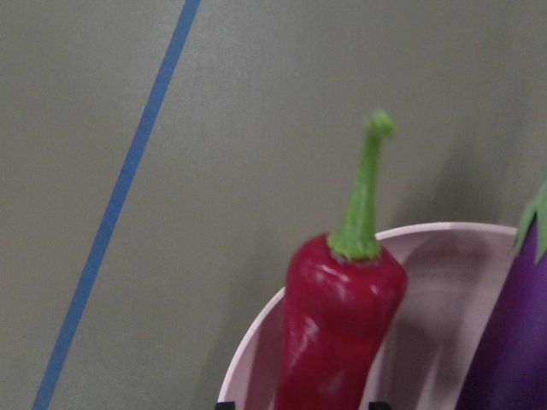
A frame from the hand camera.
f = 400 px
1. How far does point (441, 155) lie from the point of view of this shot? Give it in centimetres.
Roughly 19.0cm.
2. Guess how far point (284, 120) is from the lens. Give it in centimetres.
Roughly 21.5cm.
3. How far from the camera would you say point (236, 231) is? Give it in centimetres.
Estimated at 21.3cm.
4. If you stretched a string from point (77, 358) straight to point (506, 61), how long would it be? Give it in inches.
roughly 10.9in
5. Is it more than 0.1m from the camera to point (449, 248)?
yes
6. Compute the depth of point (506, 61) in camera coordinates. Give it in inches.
7.4in, roughly.
